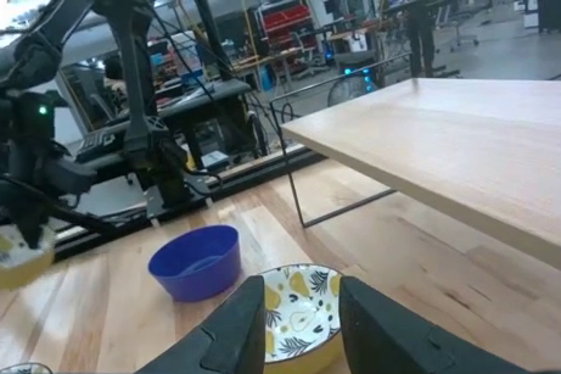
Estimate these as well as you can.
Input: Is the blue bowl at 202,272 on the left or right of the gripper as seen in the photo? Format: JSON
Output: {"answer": "left"}
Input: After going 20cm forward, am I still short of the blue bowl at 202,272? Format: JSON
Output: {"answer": true}
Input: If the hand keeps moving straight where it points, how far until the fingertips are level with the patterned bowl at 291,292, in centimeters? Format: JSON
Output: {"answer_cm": 22.8}
